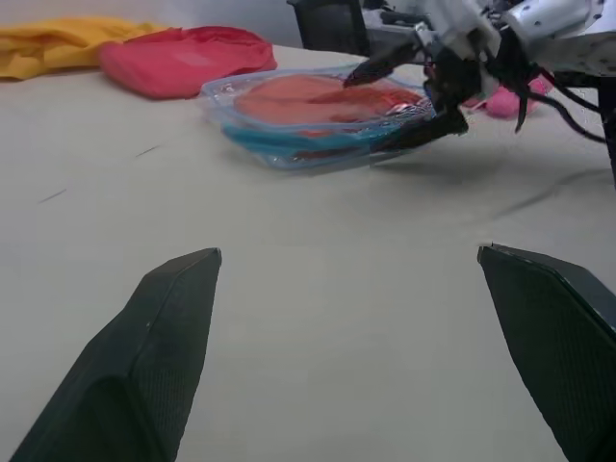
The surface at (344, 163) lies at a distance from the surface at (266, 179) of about 3.1 inches.
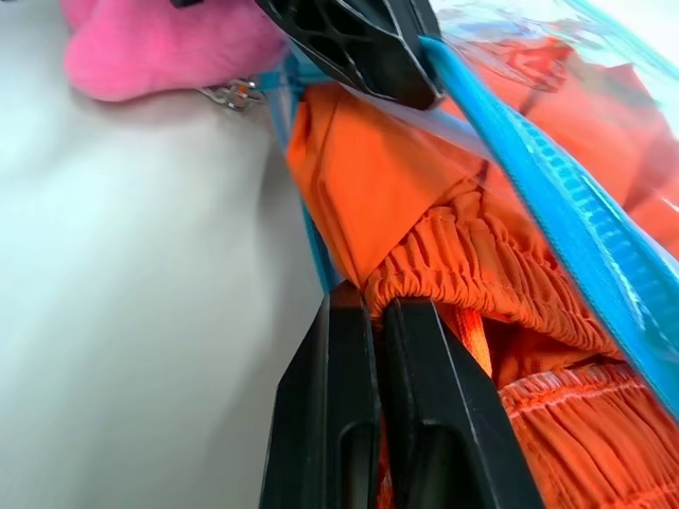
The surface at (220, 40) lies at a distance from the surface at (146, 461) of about 5.5 inches.
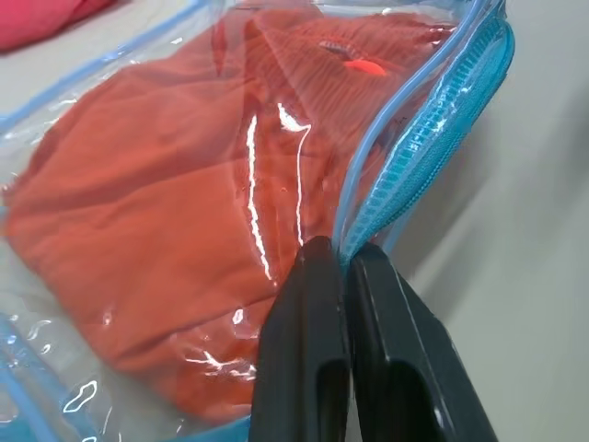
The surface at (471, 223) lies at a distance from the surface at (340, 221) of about 4.1 inches.
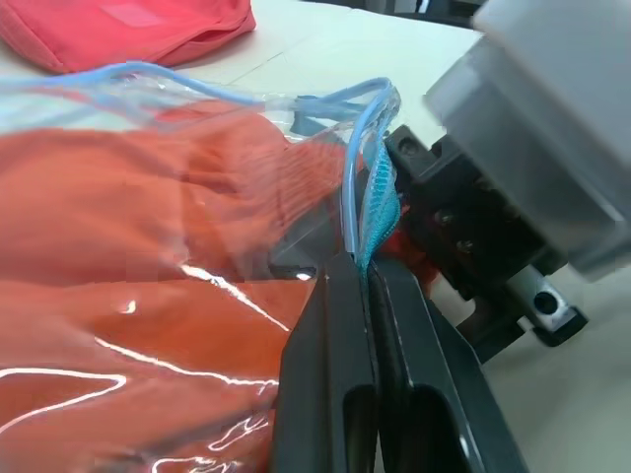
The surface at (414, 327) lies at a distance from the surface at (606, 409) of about 6.4 inches.
